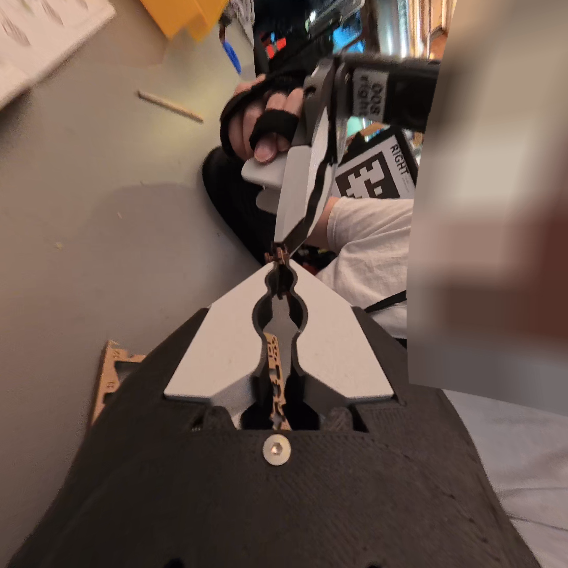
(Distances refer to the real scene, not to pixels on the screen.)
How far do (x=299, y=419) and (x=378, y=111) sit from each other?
30.2 centimetres

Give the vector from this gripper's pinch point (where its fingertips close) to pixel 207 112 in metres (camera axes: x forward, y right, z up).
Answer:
(0.160, -0.100, 0.211)

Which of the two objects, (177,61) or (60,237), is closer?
(60,237)

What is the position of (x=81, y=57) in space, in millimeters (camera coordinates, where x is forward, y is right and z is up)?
(161, -137, 153)

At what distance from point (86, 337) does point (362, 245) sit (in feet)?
1.159

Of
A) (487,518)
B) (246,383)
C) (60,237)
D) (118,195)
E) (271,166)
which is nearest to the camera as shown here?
(487,518)

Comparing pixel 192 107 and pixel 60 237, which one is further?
pixel 192 107

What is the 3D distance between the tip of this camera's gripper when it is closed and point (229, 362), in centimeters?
9.0

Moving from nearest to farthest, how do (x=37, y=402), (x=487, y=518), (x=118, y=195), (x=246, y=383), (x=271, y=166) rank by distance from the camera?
(x=487, y=518), (x=246, y=383), (x=37, y=402), (x=118, y=195), (x=271, y=166)

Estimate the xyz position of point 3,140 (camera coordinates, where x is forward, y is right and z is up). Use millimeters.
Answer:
(108, -127, 65)

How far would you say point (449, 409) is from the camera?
0.061 m

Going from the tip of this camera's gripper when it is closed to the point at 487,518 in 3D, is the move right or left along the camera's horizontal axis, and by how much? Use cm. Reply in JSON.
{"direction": "right", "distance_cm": 3.8}

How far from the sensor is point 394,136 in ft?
2.240

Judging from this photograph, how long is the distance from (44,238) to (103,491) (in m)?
0.117

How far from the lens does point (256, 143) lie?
0.183 metres

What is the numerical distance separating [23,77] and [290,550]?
20.1cm

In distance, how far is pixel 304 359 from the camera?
0.244 ft

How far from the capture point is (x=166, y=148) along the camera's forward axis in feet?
0.692

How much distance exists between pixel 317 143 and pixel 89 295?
16.5 centimetres

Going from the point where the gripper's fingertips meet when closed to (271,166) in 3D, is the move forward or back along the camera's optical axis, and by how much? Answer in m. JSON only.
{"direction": "forward", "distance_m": 0.024}

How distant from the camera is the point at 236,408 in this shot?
7.2 centimetres

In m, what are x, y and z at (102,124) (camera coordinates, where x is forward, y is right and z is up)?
(0.159, -0.121, 0.106)

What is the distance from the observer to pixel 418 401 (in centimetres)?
6.3

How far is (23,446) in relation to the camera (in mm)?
84

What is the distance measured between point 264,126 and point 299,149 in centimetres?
3.8

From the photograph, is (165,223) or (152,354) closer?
(152,354)

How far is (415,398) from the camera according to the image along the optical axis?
0.209 feet
